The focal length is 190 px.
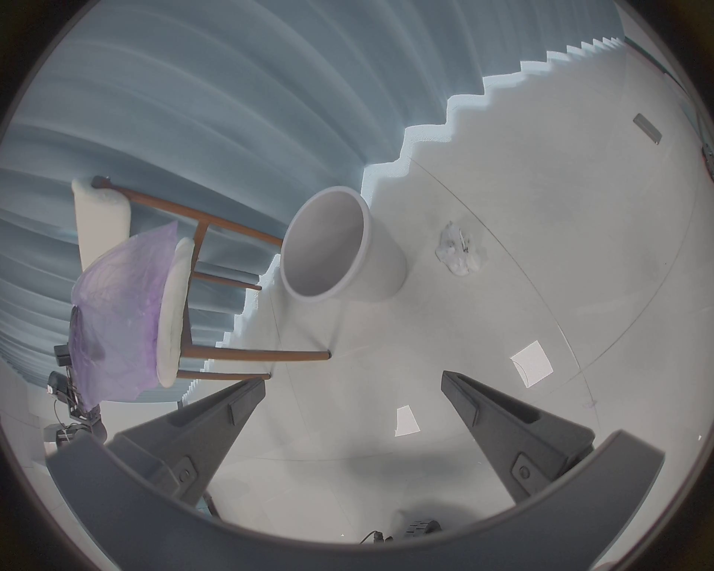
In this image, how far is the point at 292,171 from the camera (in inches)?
20.27

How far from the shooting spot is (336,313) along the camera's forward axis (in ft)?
1.987

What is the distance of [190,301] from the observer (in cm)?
70.4

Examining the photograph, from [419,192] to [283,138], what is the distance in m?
0.392

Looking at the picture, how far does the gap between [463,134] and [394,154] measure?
0.773 ft

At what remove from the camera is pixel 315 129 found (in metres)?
0.427

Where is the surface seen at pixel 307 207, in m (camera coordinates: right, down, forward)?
(-0.111, -0.175, 0.405)

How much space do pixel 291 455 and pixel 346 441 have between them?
337mm

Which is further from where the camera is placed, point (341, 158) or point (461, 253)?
point (341, 158)

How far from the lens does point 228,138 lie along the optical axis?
37.2 cm

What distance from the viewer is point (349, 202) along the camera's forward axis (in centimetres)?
36.7

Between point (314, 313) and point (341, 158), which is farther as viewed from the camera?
point (314, 313)

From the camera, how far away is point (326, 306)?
63.7 centimetres

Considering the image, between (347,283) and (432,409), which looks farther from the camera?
(432,409)

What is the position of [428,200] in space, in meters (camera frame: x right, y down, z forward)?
(0.200, -0.239, 0.496)

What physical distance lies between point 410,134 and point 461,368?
753 mm

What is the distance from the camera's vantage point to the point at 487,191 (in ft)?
1.322

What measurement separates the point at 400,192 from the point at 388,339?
43.6 centimetres

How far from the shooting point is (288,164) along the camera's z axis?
0.483 metres

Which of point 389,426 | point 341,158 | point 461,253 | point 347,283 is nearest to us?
point 347,283

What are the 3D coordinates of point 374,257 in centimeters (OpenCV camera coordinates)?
(3.0, -4.8, 32.8)

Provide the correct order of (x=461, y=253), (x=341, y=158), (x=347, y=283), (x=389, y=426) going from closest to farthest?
(x=347, y=283), (x=461, y=253), (x=389, y=426), (x=341, y=158)

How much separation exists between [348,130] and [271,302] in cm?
73.8
